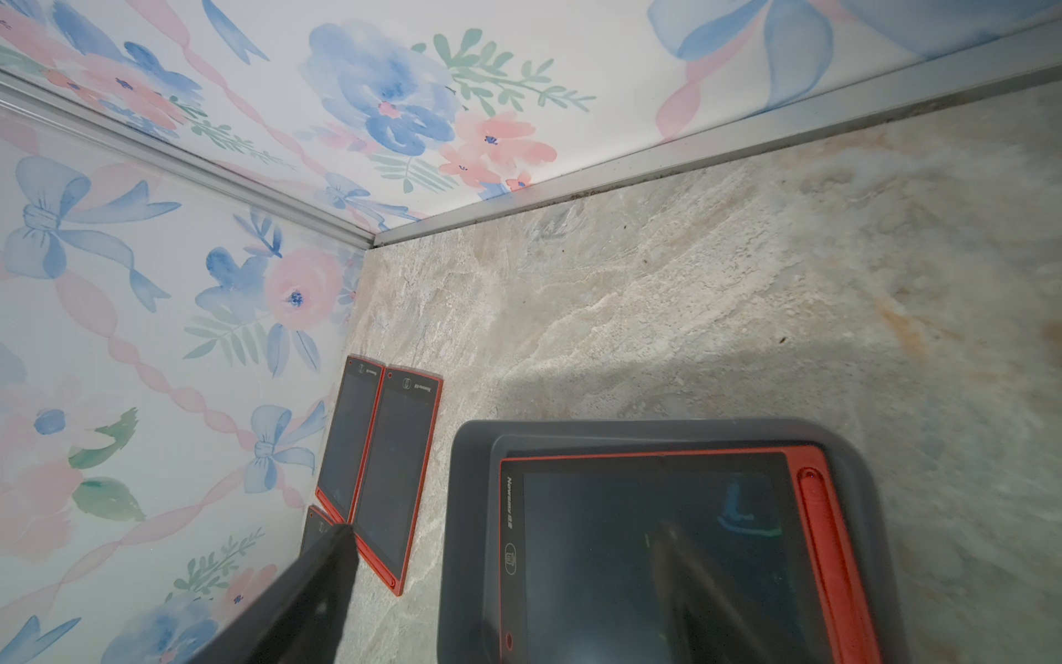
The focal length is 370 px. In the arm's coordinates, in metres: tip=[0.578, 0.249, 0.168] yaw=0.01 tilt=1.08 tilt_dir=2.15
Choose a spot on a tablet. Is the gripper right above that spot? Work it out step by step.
Tablet: pixel (669, 556)
Going straight down, the gripper lands at: (721, 516)
Error right in the image ≈ 0.036 m (as if seen from straight overhead; perspective puts the point's pixel left of the landing spot)
Error up in the image ≈ 0.001 m
Image right, in the arm's axes = (cos(yaw), sin(yaw)) = (cos(0.01), sin(0.01)) = (1.000, 0.010)
Image up, in the arm's axes = (-sin(yaw), cos(yaw)) = (-0.010, 1.000)
Move = error right × image right + error up × image up = 0.036 × (1.000, 0.010) + 0.001 × (-0.010, 1.000) = (0.036, 0.001) m
Goal = tip + move = (0.578, 0.249) + (0.036, 0.001) = (0.614, 0.250) m
Length of the move = √(0.036² + 0.001²) = 0.036 m
Lined up (within 0.02 m)? 0.036 ≥ 0.02, so no
